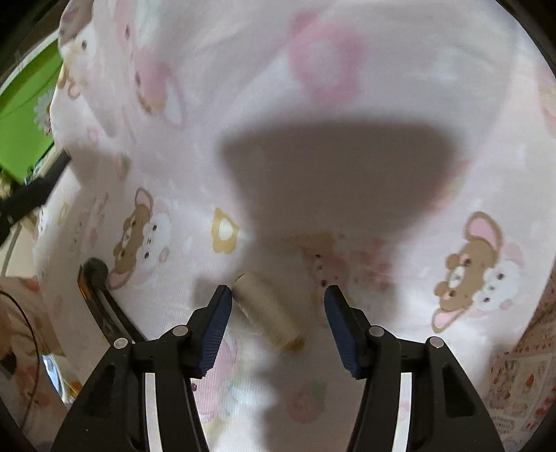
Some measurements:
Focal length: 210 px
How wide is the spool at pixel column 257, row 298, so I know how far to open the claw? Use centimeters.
about 2.2cm

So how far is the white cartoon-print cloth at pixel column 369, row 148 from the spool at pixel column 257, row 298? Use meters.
about 0.100m

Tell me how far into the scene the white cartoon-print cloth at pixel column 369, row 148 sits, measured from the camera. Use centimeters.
about 5.6cm

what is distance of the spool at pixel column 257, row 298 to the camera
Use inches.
about 4.8in

